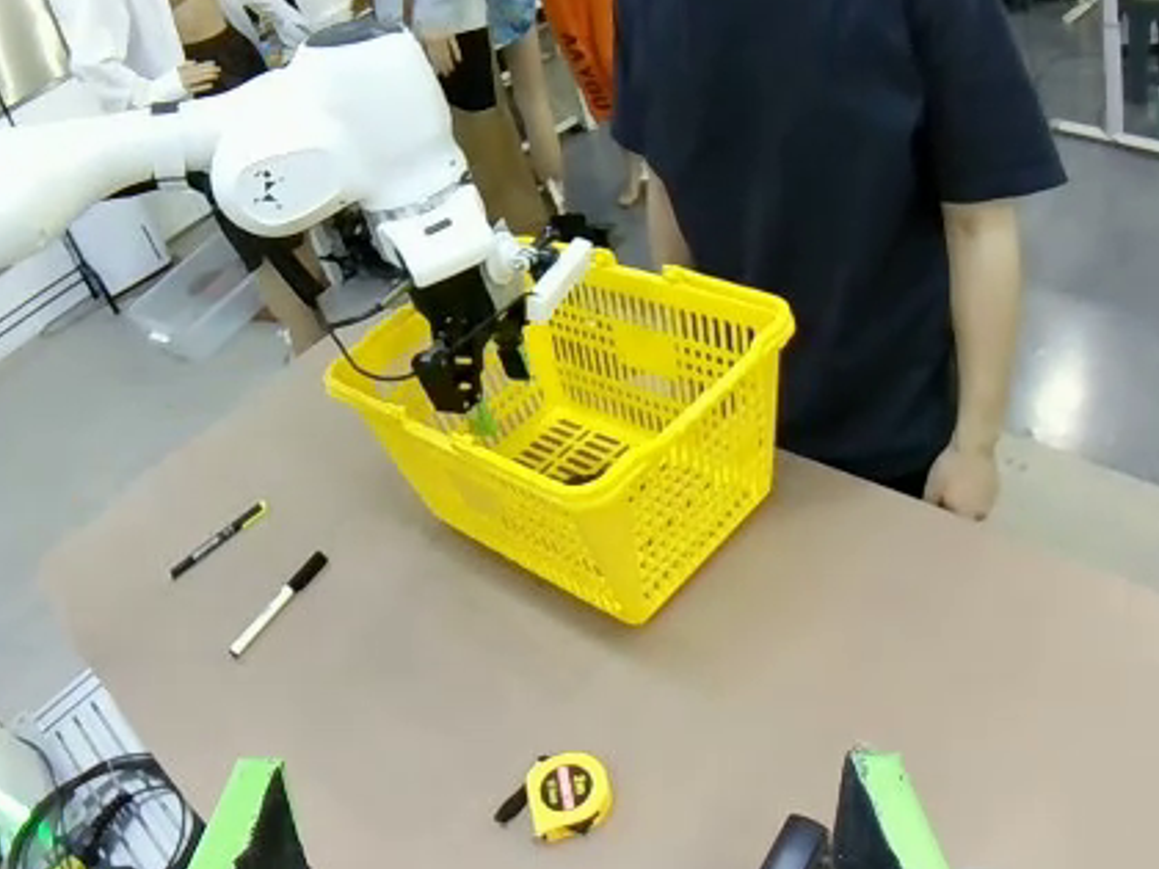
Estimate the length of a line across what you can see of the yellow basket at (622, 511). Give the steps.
True span ≈ 27.3 cm
Opposite edges: (486, 543), (637, 270)
Apparent span = √((637 - 486)² + (543 - 270)²) = 312 px
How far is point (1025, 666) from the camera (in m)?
0.671
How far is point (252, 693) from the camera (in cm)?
86.5
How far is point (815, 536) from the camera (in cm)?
82.7
